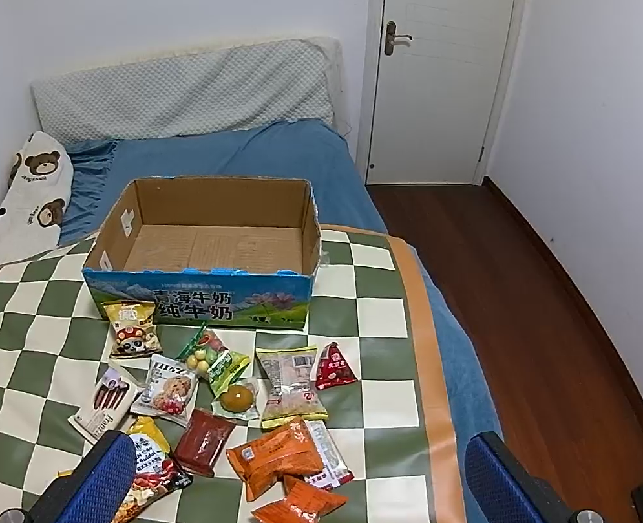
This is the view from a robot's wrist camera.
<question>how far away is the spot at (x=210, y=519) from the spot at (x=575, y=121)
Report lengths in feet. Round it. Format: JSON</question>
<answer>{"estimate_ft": 7}</answer>
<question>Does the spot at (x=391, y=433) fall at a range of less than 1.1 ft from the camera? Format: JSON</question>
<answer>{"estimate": false}</answer>
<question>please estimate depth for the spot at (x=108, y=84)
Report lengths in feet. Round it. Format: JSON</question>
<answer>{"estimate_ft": 6}</answer>
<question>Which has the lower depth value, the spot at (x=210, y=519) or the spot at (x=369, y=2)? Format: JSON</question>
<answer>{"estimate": "spot at (x=210, y=519)"}</answer>
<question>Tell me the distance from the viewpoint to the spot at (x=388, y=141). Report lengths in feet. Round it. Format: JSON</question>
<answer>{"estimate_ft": 8}</answer>
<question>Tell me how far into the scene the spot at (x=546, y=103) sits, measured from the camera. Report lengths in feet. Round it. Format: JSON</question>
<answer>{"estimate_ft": 6}</answer>
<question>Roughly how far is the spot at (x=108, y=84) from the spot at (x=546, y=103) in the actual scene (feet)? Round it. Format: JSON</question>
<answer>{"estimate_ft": 8}</answer>
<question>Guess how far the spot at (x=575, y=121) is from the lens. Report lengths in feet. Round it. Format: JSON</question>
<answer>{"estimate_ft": 5}</answer>
